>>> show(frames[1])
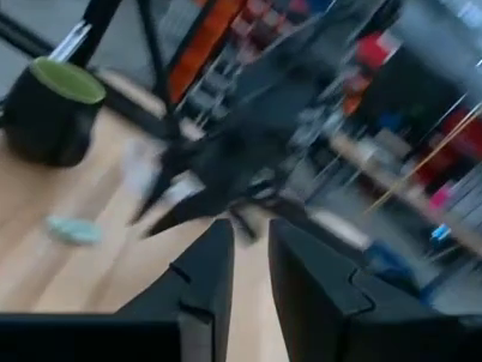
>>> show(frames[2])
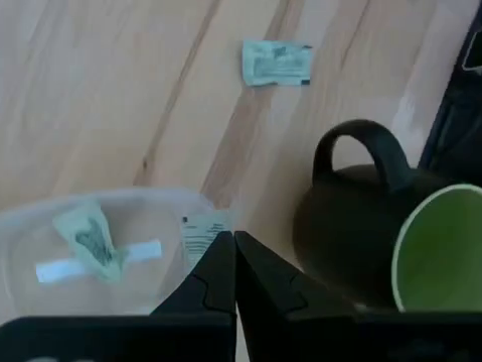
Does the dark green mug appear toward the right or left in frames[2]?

Right

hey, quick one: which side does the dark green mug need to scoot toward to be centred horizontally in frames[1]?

Right

